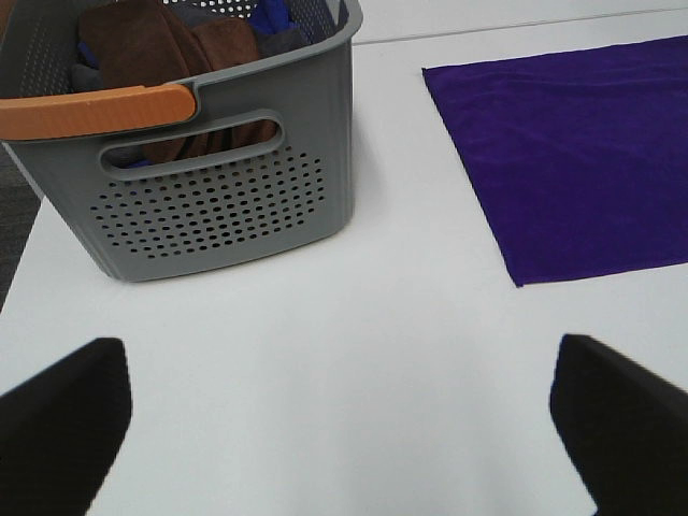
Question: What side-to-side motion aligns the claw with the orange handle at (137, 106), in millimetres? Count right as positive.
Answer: -115

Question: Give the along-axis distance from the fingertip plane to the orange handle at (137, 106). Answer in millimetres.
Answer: 215

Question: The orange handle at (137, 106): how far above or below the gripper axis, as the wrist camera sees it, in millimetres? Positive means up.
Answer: 32

